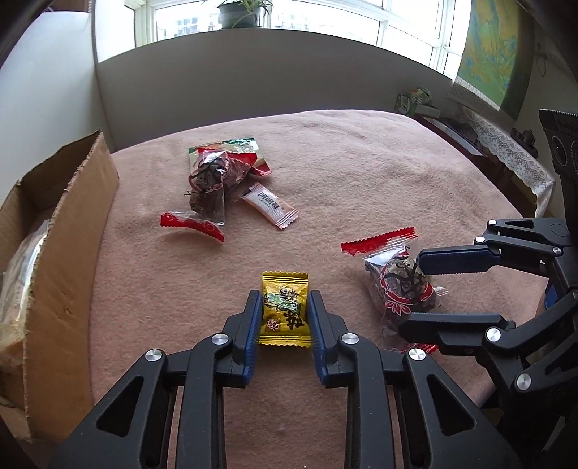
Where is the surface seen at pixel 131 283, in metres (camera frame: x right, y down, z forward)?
(-0.107, 0.030, 0.126)

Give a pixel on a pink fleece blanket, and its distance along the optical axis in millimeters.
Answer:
(361, 173), 217 millimeters

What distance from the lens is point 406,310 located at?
0.331ft

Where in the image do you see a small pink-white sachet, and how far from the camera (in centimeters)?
(269, 209), 17.0 centimeters

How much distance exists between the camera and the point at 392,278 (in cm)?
11.2

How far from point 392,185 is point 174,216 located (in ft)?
0.687

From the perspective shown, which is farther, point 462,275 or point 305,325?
point 462,275

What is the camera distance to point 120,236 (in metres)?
0.149

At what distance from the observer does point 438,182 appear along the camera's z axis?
220 millimetres

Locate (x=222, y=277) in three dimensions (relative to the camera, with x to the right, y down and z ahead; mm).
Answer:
(-40, 24, 136)

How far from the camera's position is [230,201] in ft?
0.581

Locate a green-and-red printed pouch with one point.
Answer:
(235, 148)

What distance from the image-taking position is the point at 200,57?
0.449 m

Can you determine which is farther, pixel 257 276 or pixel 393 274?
pixel 257 276

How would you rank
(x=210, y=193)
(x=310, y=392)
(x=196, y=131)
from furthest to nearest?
(x=196, y=131)
(x=210, y=193)
(x=310, y=392)

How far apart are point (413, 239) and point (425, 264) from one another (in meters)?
0.019

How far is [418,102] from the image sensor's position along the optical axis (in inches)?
25.58

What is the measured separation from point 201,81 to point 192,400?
0.734m

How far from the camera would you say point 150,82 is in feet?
1.452

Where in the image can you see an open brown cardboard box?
[69, 253]

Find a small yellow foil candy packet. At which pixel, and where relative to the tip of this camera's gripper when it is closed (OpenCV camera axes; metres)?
[285, 310], offset (0.001, 0.004, -0.013)

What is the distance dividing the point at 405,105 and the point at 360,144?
2.469ft
